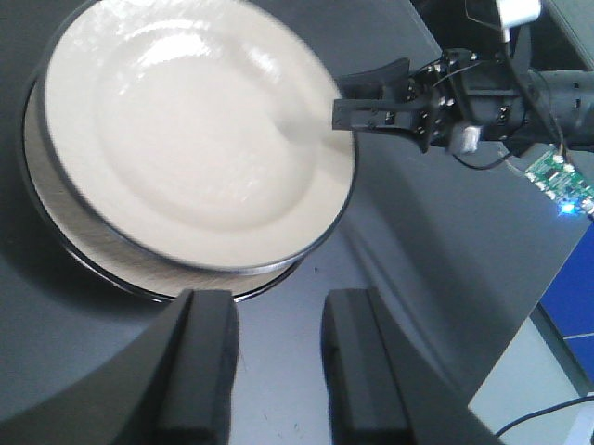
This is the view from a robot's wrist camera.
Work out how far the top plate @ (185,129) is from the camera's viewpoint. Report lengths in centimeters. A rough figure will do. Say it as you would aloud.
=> Thirty-four centimetres
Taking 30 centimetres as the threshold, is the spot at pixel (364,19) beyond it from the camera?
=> Yes
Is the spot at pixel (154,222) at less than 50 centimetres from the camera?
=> Yes
